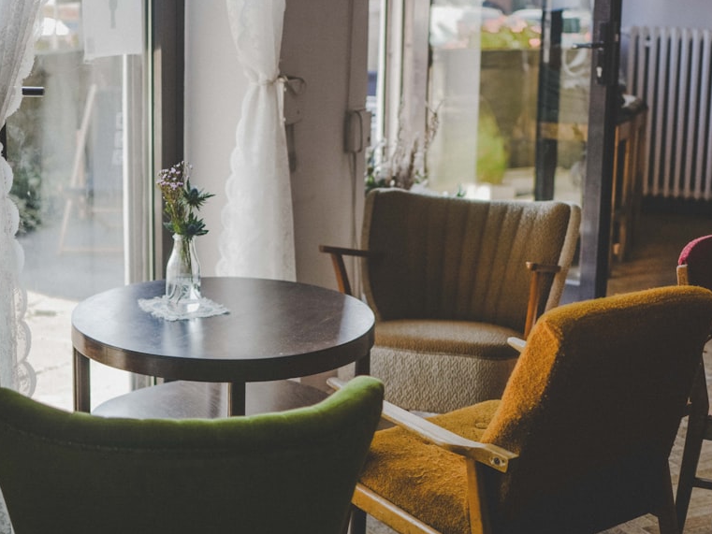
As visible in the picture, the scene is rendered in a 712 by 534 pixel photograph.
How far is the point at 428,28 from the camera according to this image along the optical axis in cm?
488

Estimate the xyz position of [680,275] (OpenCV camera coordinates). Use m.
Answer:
(0.75, 0.02, 2.43)

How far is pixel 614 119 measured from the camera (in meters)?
4.22

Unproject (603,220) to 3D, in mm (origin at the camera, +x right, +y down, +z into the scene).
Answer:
(997, -189, 4238)

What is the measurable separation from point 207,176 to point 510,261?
3.26 feet

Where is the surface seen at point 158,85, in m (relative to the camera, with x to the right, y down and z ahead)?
(-0.60, -0.55, 3.24)

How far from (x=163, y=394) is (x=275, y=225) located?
2.34ft

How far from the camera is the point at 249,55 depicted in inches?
125

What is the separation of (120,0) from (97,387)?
1.18 metres

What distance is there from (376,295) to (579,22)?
1.91 metres

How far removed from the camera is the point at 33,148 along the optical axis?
9.51ft

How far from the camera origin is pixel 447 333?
10.5 ft

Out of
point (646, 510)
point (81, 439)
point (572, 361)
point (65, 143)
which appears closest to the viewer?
point (81, 439)

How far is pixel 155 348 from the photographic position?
88.2 inches

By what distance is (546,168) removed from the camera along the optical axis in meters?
4.77

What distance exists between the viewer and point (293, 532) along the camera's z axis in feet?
4.74

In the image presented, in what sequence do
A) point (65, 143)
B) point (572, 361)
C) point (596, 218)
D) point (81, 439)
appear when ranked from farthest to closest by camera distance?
1. point (596, 218)
2. point (65, 143)
3. point (572, 361)
4. point (81, 439)

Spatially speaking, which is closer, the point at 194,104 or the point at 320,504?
the point at 320,504

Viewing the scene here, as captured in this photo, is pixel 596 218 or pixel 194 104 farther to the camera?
pixel 596 218

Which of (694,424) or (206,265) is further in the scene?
(206,265)

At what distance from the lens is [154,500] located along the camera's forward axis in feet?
4.45

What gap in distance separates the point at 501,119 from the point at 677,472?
220 centimetres

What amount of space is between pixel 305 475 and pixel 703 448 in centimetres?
234
